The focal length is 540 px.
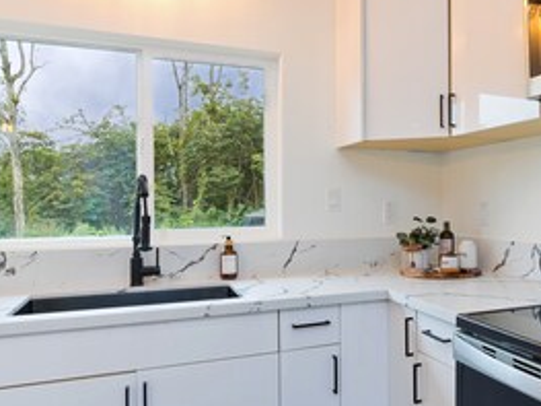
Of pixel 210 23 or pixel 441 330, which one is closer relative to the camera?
pixel 441 330

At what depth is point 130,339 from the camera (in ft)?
5.87

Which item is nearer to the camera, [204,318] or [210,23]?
[204,318]

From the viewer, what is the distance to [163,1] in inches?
95.9

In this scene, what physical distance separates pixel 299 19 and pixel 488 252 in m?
1.39

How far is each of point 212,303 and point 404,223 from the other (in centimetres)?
117

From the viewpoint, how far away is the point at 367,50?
2271 millimetres

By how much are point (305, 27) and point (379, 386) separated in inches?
64.6

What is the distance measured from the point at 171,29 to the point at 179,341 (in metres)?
1.33

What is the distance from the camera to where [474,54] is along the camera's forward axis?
1.87 metres

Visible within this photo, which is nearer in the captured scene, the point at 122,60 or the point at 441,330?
the point at 441,330

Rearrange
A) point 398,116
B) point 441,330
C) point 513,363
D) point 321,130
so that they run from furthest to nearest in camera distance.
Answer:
1. point 321,130
2. point 398,116
3. point 441,330
4. point 513,363

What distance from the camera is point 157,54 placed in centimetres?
253

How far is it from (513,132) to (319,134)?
3.09ft

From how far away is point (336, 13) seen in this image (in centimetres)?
257

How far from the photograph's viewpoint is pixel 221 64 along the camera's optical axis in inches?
103

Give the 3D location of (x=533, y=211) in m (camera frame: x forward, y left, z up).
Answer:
(2.00, -1.07, -0.03)

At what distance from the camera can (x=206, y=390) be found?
1844 millimetres

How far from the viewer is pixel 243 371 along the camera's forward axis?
73.6 inches

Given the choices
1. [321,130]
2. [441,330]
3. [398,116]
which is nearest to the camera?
[441,330]

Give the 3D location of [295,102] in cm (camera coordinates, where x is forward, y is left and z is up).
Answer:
(256, -14, 47)

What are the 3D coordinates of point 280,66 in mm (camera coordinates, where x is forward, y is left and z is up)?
(2562, -76, 631)

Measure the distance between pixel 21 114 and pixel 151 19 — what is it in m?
0.64
